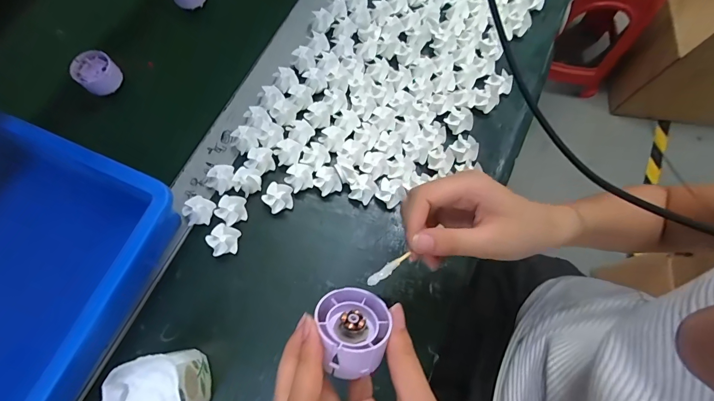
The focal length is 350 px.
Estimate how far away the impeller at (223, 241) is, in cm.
38.9
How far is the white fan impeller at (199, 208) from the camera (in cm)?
39.6
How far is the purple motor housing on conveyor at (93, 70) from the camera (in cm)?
44.5
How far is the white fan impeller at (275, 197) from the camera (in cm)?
40.6
